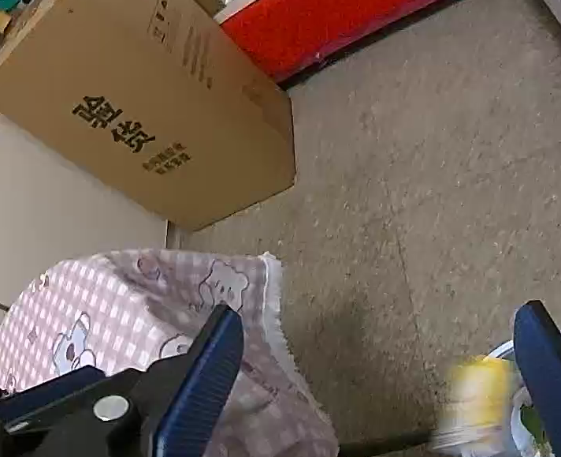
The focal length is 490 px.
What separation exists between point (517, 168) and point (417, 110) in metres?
0.35

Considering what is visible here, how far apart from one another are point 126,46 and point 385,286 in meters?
0.79

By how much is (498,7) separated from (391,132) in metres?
0.50

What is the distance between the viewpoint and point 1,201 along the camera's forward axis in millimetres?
1071

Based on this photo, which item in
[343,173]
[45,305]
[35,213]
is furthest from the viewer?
[343,173]

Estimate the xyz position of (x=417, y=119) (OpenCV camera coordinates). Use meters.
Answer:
(0.360, -0.288, 1.227)

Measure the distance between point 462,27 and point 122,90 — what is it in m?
0.95

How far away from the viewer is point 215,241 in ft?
4.98

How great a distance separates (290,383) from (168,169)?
932 millimetres

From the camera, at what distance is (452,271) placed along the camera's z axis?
1003 mm

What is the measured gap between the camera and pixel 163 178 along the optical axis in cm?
136.0

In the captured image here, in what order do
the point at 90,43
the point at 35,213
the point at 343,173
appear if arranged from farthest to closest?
the point at 343,173 → the point at 35,213 → the point at 90,43

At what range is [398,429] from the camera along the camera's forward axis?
3.066 feet

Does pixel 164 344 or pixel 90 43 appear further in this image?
pixel 90 43

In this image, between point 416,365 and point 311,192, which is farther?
point 311,192

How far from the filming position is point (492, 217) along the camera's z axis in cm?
99.3

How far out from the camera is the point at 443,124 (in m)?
1.17

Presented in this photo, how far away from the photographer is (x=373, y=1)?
1.27 meters

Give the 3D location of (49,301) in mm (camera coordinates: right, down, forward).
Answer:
(-294, 94, 559)

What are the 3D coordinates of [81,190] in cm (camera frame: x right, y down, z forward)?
(-57.5, -9.5, 131.2)

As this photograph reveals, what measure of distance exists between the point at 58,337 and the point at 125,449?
1.640ft

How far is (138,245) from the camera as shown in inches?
56.67

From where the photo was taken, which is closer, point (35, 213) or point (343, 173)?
point (35, 213)
